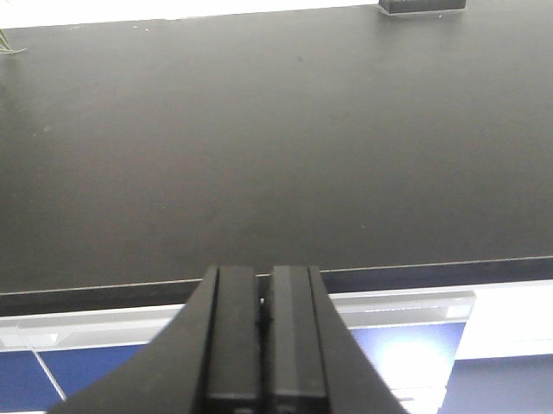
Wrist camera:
1. Depth estimate for point 390,284, please. [mm] No need to be exact.
Around 288 millimeters
2. i need the depth for point 299,44
[mm] No need to be exact.
Around 690 millimeters
3. Compare the depth of point 199,382 and point 327,305. Which is farther?
Point 327,305
4. From where the camera stands, is point 239,356 or point 479,59 closer?
Point 239,356
5. How much distance lies between point 299,44 and point 199,382, point to point? [mm] No need to be exact.
Around 675 millimeters
6. How far would I have to move to get from point 327,305 to point 239,356 in a straight line? [mm] No need to be exact.
Around 25 millimeters
